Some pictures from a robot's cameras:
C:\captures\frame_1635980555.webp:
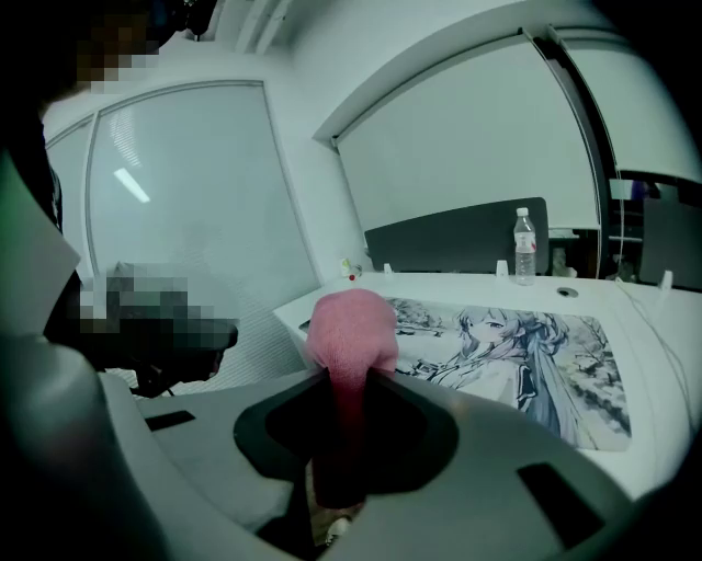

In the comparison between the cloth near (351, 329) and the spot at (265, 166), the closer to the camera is the cloth near (351, 329).
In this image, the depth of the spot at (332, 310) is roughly 11.9 cm.
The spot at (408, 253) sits 75.6 cm from the camera.
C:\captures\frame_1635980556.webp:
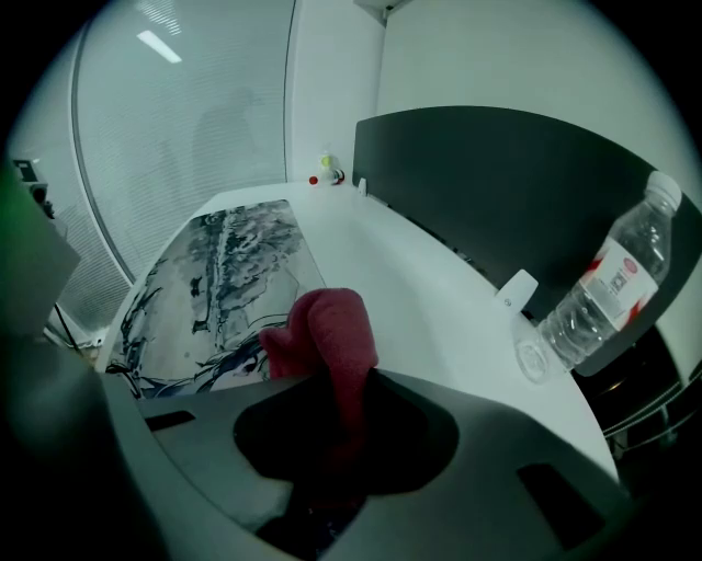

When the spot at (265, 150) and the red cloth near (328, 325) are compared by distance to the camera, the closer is the red cloth near (328, 325).
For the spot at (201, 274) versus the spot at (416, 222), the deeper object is the spot at (416, 222).
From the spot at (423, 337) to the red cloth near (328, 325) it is 10.0 cm.
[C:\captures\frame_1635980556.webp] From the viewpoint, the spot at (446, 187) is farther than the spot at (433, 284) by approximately 3.9 cm.
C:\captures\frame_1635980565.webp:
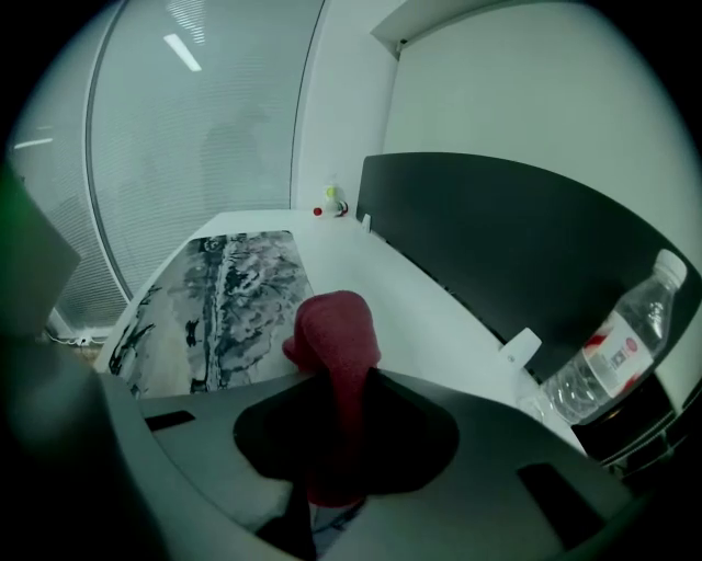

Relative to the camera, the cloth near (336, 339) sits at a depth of 10.4 cm.
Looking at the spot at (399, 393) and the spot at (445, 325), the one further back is the spot at (445, 325).
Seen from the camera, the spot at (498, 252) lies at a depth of 19.7 cm.
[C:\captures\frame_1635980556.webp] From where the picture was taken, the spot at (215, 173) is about 57.3 cm away.
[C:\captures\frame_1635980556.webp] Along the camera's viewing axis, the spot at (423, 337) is 15.2 cm out.
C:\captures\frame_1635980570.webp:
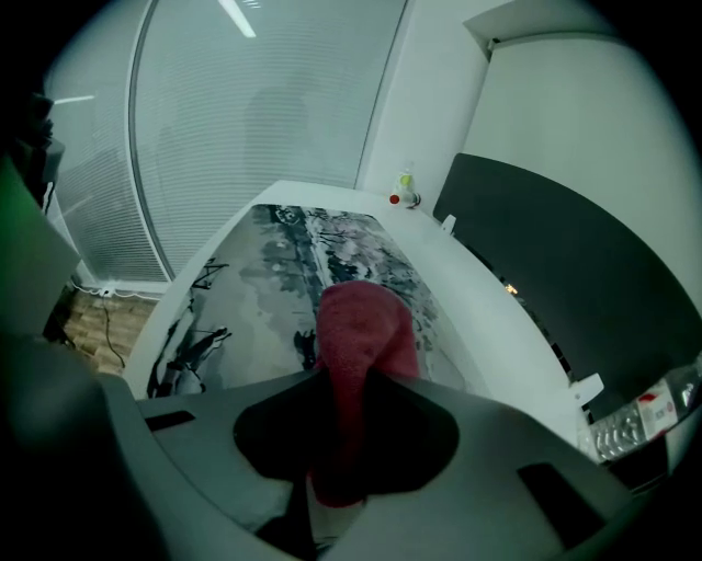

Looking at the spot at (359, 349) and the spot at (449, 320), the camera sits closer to the spot at (359, 349).
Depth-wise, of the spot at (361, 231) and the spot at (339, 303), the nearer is the spot at (339, 303).
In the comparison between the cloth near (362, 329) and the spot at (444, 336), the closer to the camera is the cloth near (362, 329).
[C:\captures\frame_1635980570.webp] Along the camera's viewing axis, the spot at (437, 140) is 55.7 cm out.
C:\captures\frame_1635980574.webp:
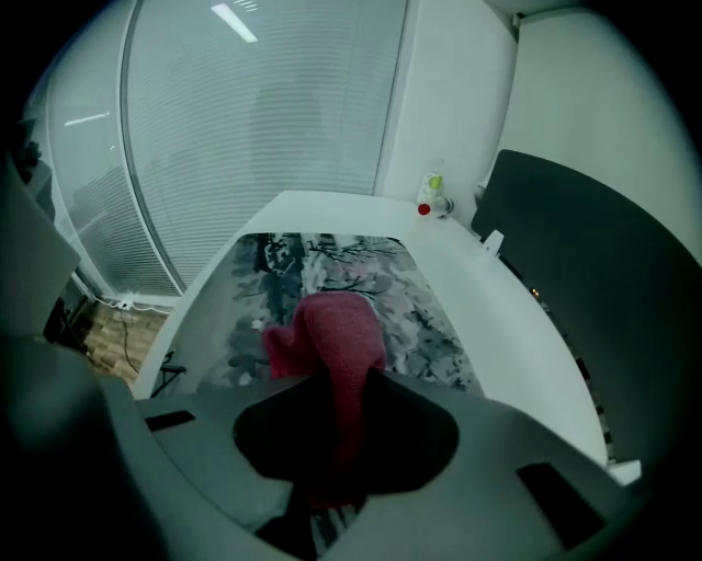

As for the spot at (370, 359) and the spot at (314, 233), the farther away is the spot at (314, 233).
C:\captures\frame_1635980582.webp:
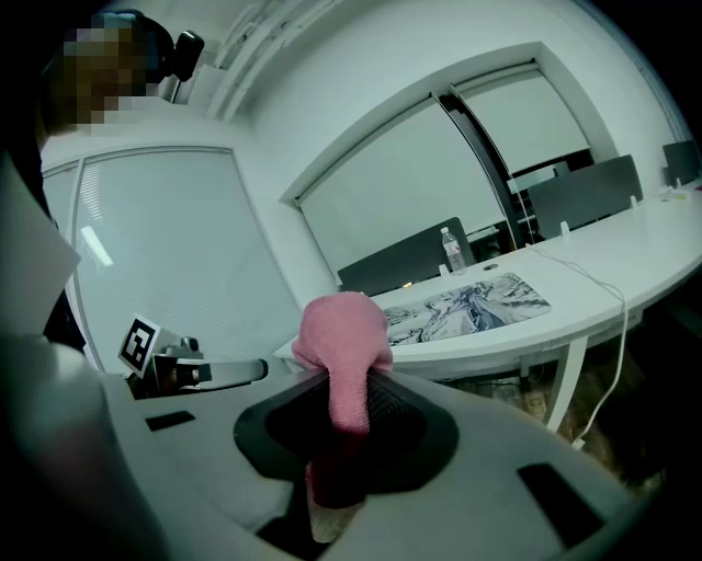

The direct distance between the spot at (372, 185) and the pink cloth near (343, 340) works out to 115.1 cm.
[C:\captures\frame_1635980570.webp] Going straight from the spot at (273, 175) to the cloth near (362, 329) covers 79.8 cm.
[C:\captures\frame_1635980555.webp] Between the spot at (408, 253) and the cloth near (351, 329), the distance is 72.5 cm.
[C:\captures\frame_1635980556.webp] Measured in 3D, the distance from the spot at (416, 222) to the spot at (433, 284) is 20.8 cm.
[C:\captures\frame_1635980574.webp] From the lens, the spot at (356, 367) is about 9.6 cm away.
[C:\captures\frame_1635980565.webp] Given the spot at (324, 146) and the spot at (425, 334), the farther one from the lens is the spot at (324, 146).
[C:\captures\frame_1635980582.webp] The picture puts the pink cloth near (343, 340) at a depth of 10.6 cm.
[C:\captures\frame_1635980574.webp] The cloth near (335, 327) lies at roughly 11.0 cm from the camera.
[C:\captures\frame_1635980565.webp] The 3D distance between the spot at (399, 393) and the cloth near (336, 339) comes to 5.1 cm.
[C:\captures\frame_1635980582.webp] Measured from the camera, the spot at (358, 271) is 106.5 cm away.
